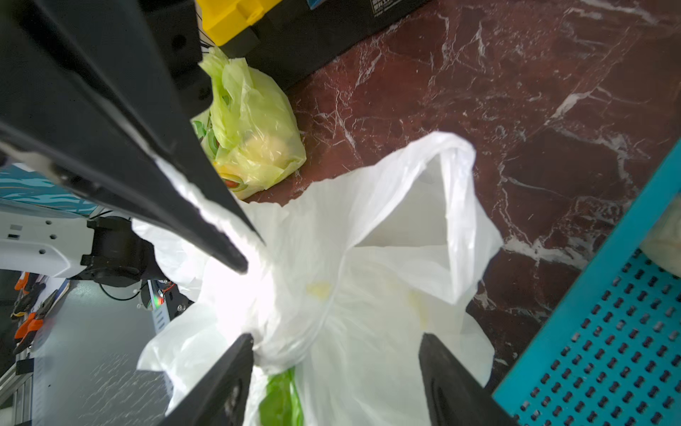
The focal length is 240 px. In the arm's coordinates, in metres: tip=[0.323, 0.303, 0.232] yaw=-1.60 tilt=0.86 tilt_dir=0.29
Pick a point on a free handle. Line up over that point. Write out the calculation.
Free handle: at (453, 184)
Where the gripper would land: (397, 315)
Gap right in the image ≈ 0.048 m
Gap up in the image ≈ 0.052 m
Image right, in the arm's axes = (cos(yaw), sin(yaw)) = (cos(-1.60), sin(-1.60)) = (-0.029, -1.000)
Image up, in the arm's axes = (-sin(yaw), cos(yaw)) = (1.000, -0.029)
Move = gap right × image right + gap up × image up = 0.048 × (-0.029, -1.000) + 0.052 × (1.000, -0.029) = (0.051, -0.050) m
Target = tip + move = (0.323, 0.303) + (0.051, -0.050) = (0.374, 0.253) m
Distance to move = √(0.051² + (-0.050)²) = 0.071 m
Lined up to begin with (within 0.02 m)? 0.071 ≥ 0.02, so no
